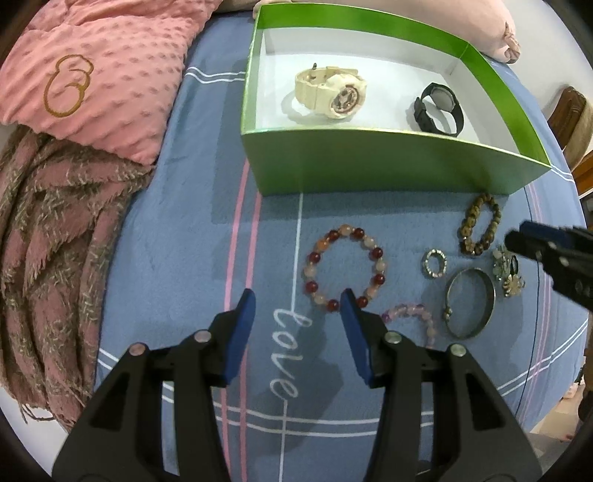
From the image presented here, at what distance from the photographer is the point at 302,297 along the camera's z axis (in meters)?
0.150

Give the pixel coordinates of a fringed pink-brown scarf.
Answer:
(47, 241)

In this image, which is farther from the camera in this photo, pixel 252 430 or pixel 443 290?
pixel 443 290

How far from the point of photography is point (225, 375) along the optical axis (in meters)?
0.062

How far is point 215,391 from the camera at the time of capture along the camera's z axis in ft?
0.431

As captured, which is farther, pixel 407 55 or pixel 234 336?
pixel 407 55

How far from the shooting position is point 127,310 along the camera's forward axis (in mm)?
144

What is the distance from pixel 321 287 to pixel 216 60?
0.290m

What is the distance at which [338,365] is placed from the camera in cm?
13.8

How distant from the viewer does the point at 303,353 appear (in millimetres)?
140

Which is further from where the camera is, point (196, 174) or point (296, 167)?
point (196, 174)

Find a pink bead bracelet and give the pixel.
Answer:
(410, 312)

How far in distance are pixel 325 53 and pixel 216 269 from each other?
0.889 feet

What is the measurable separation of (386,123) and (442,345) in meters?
0.202

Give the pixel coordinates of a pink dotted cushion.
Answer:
[103,74]

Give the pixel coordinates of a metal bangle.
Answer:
(471, 302)

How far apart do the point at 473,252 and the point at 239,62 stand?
319 mm

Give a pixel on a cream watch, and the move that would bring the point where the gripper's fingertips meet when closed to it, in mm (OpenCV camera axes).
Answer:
(330,93), offset (26, -146, 20)

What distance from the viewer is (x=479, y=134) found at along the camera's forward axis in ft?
0.616

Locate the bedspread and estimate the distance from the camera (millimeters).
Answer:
(185, 241), 158 millimeters

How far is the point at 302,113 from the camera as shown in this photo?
0.186 meters

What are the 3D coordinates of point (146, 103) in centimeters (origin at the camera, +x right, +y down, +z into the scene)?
(-12.9, -11.4, 13.9)

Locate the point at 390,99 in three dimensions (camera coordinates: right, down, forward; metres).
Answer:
(0.098, -0.144, 0.194)
